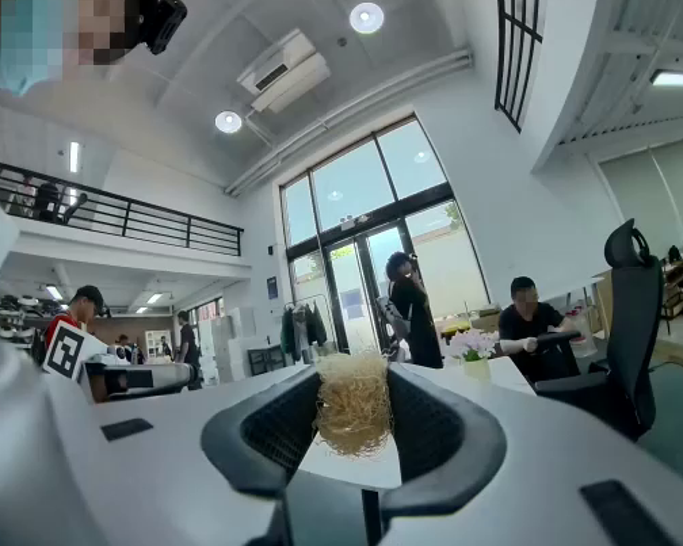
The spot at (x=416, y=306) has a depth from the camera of 1.7 metres.
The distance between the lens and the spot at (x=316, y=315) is 3.5 metres.
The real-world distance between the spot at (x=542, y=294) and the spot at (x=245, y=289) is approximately 5.5 metres.
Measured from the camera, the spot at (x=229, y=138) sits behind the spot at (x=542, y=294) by 2.2 metres.
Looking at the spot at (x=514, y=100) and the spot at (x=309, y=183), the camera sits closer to the spot at (x=514, y=100).
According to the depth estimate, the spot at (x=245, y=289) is 4.7 metres from the camera.
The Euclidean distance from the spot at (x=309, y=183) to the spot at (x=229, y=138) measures 2.4 metres.
